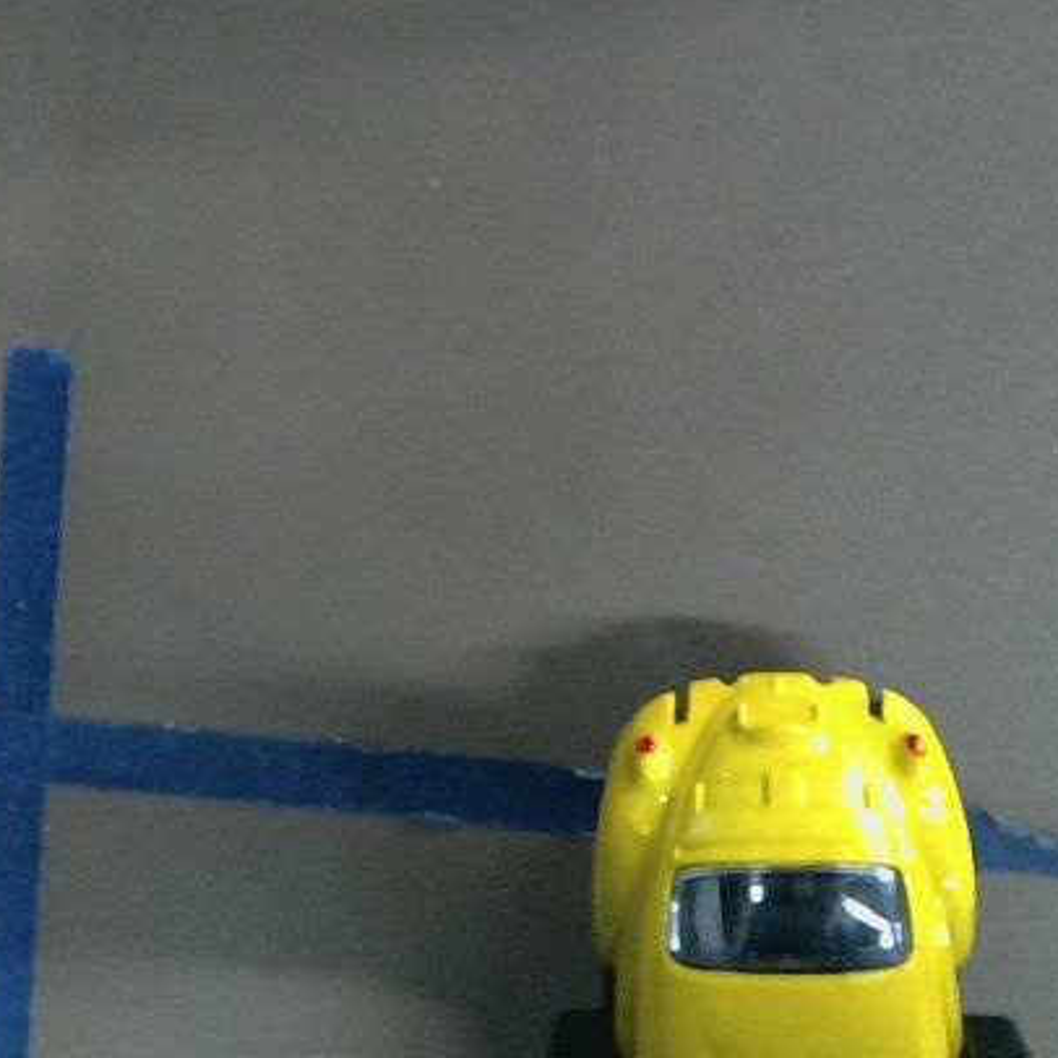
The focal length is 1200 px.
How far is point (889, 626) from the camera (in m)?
0.175
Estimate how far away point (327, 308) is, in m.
0.177
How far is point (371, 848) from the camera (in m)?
0.177
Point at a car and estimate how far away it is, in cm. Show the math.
Location: (783, 850)
Edges: (595, 865), (973, 865)
Size in pixels = 973 - 595 = 378 px
Real size ~ 4.4 cm
Distance from the camera = focal length * real size / size in pixels = 1200 * 4.4 / 378 = 14.0 cm
